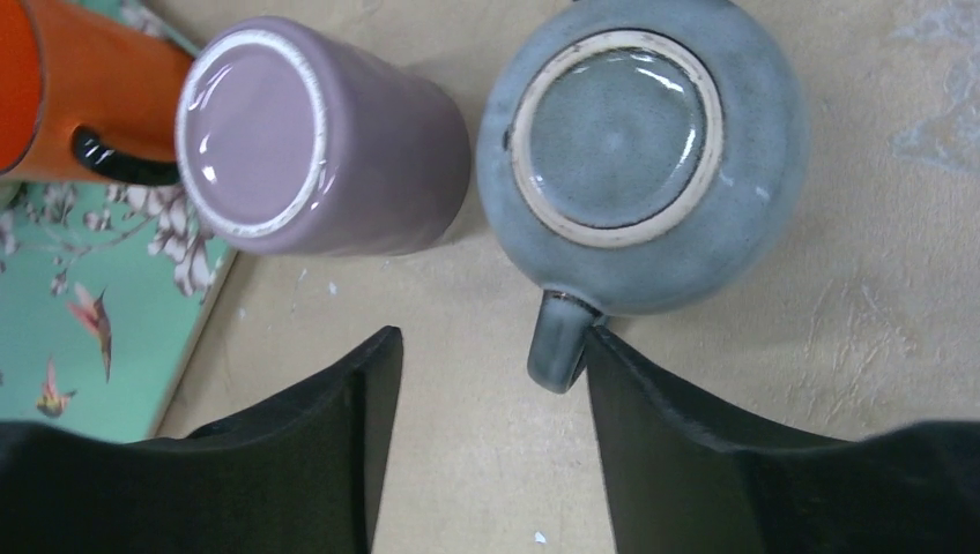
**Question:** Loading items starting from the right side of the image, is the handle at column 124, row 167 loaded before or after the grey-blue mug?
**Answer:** After.

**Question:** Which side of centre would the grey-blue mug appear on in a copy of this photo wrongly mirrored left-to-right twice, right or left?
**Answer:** Right.

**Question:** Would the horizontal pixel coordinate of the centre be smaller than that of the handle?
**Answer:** No.

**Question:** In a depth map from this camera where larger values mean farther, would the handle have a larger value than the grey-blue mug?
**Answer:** Yes.

